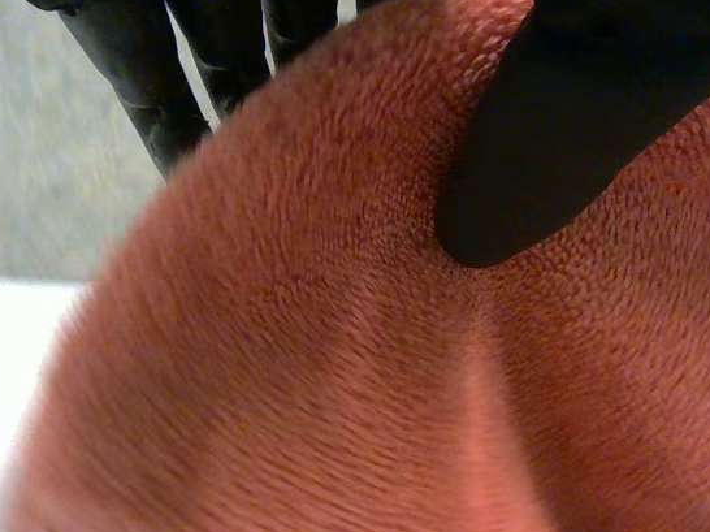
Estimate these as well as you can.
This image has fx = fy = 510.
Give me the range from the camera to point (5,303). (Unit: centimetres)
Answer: 48.2 cm
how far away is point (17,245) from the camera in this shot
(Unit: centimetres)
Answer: 54.4 cm
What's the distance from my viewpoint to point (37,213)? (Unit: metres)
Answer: 0.543 m
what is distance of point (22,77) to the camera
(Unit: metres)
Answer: 0.512 m
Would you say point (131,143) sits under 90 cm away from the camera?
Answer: Yes
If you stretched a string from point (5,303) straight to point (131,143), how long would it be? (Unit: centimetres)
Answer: 20.1 cm
